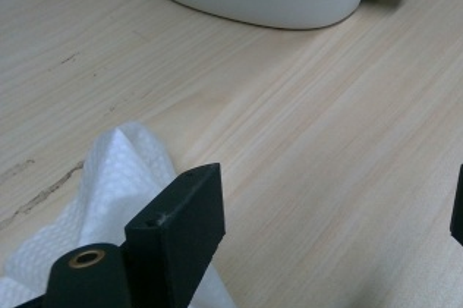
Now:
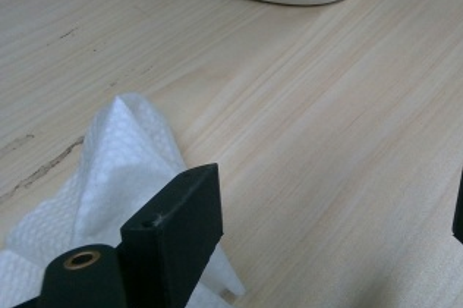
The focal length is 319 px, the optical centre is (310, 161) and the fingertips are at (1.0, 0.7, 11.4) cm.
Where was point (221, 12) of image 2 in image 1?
[220, 36]
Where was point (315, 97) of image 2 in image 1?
[311, 120]
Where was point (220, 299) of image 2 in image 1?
out of view
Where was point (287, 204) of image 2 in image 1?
[284, 228]
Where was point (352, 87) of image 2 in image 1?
[346, 110]
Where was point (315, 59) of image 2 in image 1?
[310, 82]
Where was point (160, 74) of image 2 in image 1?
[159, 98]
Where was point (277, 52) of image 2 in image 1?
[273, 75]
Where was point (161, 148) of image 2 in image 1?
[160, 175]
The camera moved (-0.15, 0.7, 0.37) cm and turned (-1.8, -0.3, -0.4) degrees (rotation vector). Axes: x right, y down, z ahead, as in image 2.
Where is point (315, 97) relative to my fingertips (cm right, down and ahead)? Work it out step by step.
Match in image 1: (311, 120)
Lens distortion: small
Corrected for the turn = (311, 120) rotated by (1.8, 0.3, 0.4) degrees = (313, 110)
Parallax in y = 110 - 97 = 13 px
Pixels from centre = 110 - 161 = -51 px
Depth = (focal length · move down - pixels from centre · move ahead) / parallax = (319 · 0.7 - (-51) · 0.37) / 13 = (223.3 - (-18.87)) / 13 = 242.17 / 13 = 18.6 cm
Right of the camera = (x - centre x) · depth / focal length = (315 - 310) · 18.6 / 319 = 0.3 cm
Down from the camera = (y - centre y) · depth / focal length = (97 - 161) · 18.6 / 319 = -3.7 cm
From the fingertips = (right, down, depth) - fingertips = (0.3, -3.7, 18.6) - (1.0, 0.7, 11.4) = (-0.7, -4.4, 7.2) cm
If I closed now, would that point be between the fingertips? no
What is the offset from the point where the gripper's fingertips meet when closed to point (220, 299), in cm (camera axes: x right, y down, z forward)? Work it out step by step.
Match in image 1: out of view, so can't triangulate
Depth ≈ 12.0 cm
Right of the camera = (x - centre x) · depth / focal length = (220 - 310) · 12.0 / 319 = -3.4 cm
Down from the camera = (y - centre y) · depth / focal length = (299 - 161) · 12.0 / 319 = 5.2 cm
From the fingertips = (right, down, depth) - fingertips = (-3.4, 5.2, 12.0) - (1.0, 0.7, 11.4) = (-4.4, 4.5, 0.6) cm
If I closed now, would that point be between the fingertips? no
